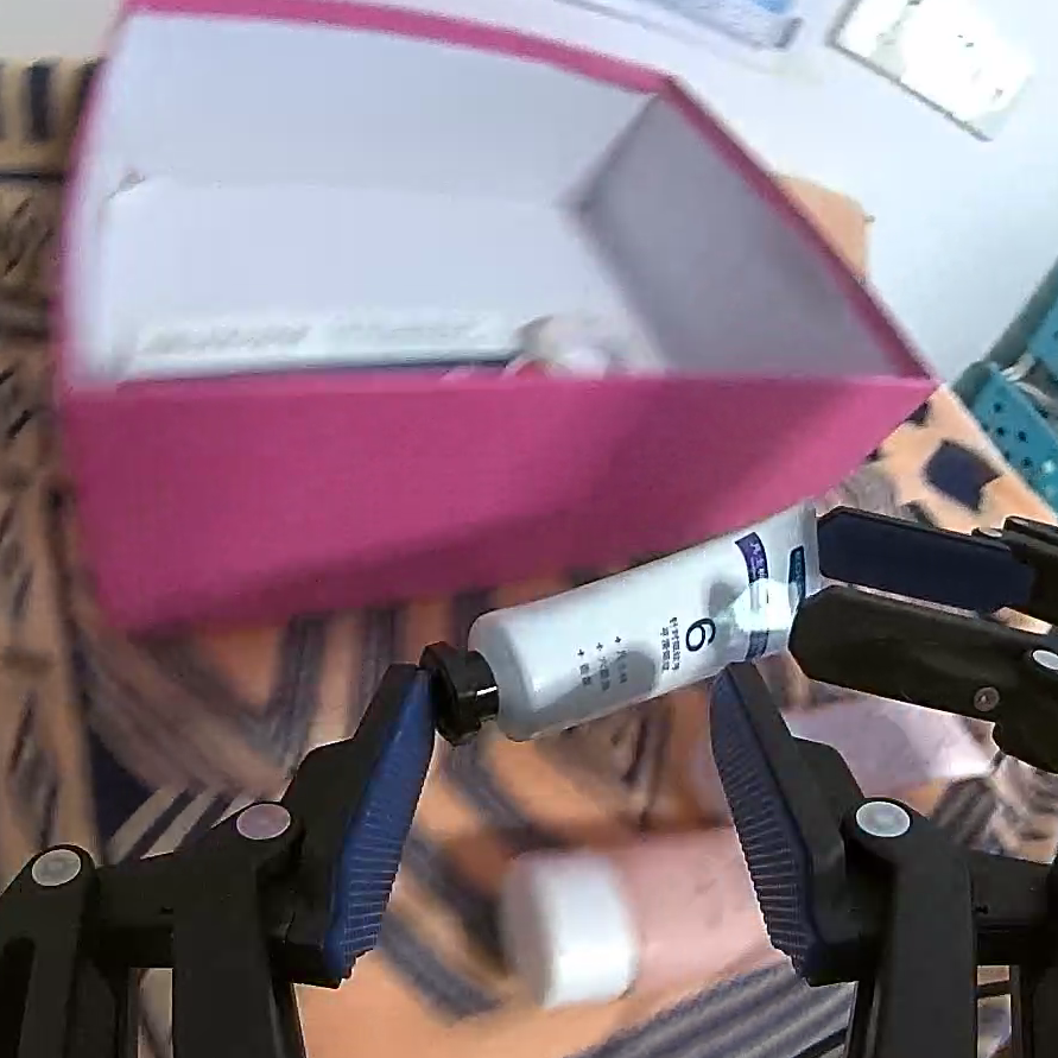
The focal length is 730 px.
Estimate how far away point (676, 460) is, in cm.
21.3
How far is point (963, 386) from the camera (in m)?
0.884
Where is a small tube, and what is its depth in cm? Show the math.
Pixel: (633, 645)
Edge pixels: (636, 568), (678, 688)
Apparent size = sqrt((678 - 636)^2 + (688 - 568)^2) = 127 px
Actual size: about 2.5 cm
Depth = focal length * actual size / apparent size = 730 * 2.5 / 127 = 14.4 cm
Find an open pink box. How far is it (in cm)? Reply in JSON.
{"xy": [455, 479], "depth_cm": 17.2}
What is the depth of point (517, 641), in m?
0.124
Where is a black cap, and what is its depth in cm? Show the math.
Pixel: (461, 692)
Edge pixels: (451, 646), (474, 733)
Apparent size = sqrt((474 - 451)^2 + (733 - 646)^2) = 90 px
Actual size: about 1.5 cm
Depth = focal length * actual size / apparent size = 730 * 1.5 / 90 = 12.2 cm
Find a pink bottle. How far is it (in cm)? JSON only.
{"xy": [574, 930], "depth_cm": 14.8}
